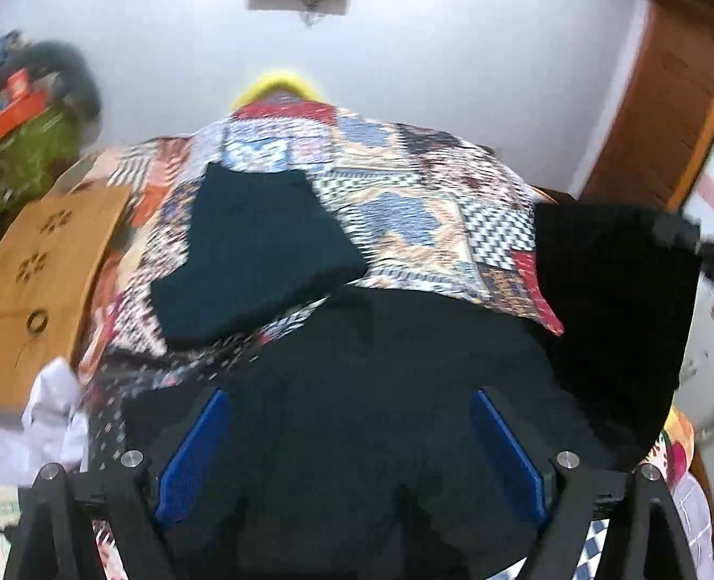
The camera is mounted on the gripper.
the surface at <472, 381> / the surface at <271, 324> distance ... 0.22 metres
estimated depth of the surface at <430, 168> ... 0.65 metres
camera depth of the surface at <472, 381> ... 0.25 metres
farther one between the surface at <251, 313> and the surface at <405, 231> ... the surface at <405, 231>
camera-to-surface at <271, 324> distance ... 0.36 metres
